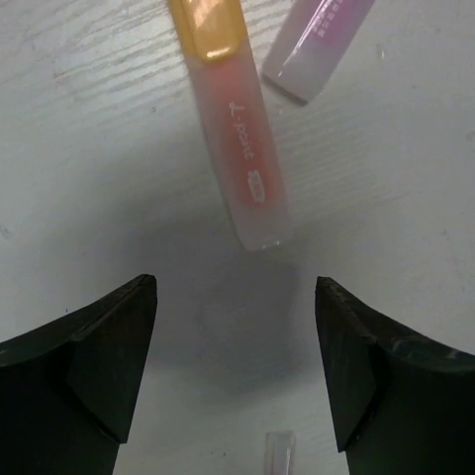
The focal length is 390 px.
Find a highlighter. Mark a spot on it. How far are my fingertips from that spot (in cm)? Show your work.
Where the fingertips would meet: pixel (233, 285), depth ≈ 14.9 cm
Highlighter: pixel (210, 25), depth ≈ 12.6 cm
Ahead = object depth - fingertip depth = 12.6 - 14.9 = -2.3 cm
Right of the fingertips ≈ -0.7 cm
Down from the fingertips ≈ -8.8 cm
Distance = √(ahead² + right² + down²) = √((-2.3)² + (-0.7)² + (-8.8)²) = 9.1 cm
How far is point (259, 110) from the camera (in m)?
0.142
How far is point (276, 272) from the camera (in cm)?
17.6
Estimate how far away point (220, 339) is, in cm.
18.6
